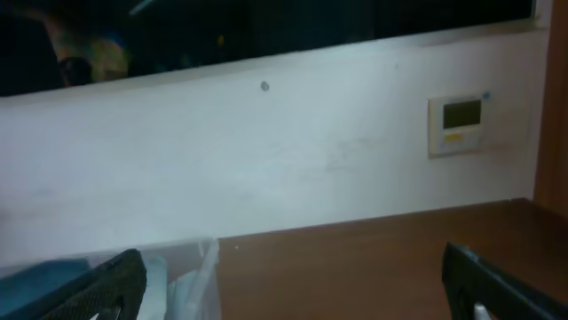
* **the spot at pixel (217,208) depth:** 68 cm
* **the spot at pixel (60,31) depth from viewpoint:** 57 cm
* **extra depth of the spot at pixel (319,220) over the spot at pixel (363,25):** 12 cm
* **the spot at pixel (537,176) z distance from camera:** 66 cm
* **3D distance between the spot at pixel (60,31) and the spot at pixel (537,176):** 107 cm
